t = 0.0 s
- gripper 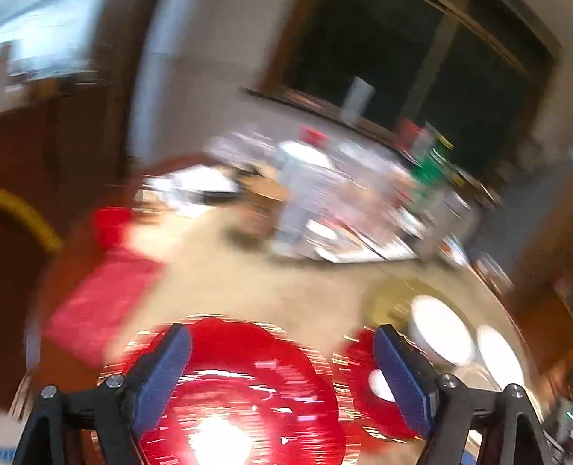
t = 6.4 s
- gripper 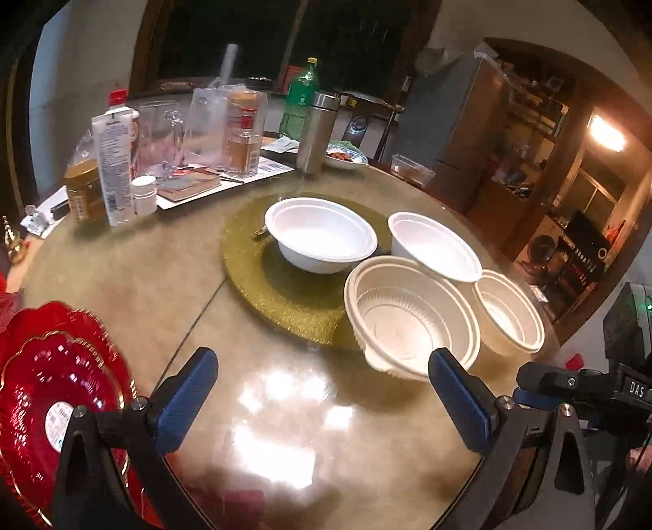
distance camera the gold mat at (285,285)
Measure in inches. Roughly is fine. around 11 in
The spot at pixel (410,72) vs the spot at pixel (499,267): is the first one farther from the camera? yes
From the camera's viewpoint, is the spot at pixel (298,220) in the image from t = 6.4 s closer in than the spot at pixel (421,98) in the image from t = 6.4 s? yes
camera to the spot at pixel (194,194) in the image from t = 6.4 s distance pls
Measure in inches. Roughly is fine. around 13 in
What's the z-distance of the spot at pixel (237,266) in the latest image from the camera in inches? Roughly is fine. around 11 in
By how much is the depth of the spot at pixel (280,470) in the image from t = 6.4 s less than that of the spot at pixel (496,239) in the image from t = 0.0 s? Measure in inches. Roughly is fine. 49 in
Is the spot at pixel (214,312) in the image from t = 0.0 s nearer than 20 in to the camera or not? yes
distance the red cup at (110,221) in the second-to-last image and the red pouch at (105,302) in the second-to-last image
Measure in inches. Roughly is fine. around 5 in
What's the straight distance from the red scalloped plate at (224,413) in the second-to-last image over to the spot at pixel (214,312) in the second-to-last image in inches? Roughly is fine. around 6 in
